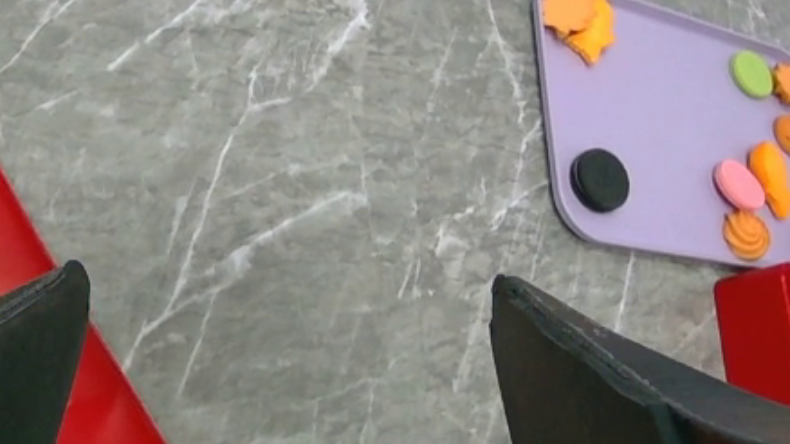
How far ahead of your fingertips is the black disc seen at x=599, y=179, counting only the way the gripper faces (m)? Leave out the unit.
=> 0.248
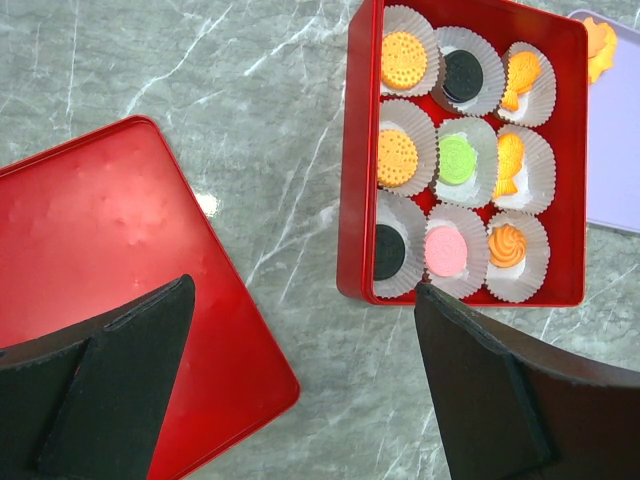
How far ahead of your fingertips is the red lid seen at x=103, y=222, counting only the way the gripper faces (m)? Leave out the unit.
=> 0.105
